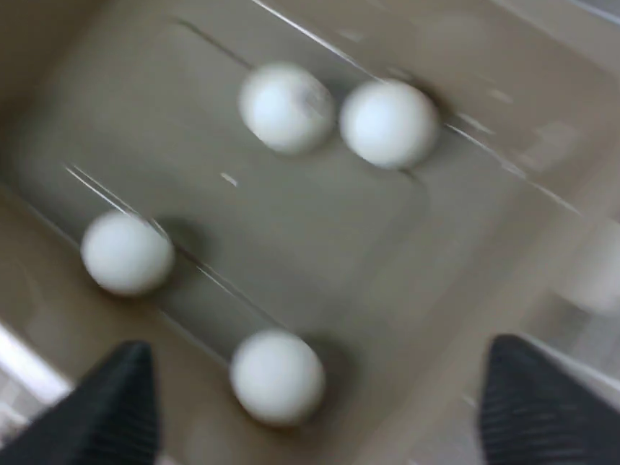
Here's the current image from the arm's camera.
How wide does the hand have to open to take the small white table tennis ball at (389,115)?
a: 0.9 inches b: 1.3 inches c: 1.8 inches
c
